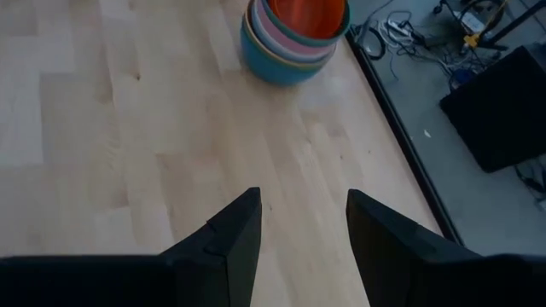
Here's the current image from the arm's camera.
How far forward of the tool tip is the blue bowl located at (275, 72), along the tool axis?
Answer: Approx. 40 centimetres
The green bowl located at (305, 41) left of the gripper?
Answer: No
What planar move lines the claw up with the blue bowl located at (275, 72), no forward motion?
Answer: Left: 1 centimetre; up: 2 centimetres
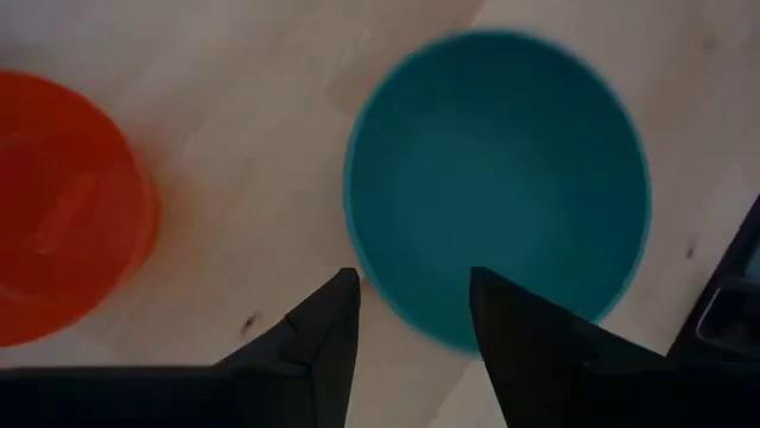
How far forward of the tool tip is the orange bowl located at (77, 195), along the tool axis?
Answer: Approx. 10 centimetres
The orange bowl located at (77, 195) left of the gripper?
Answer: Yes
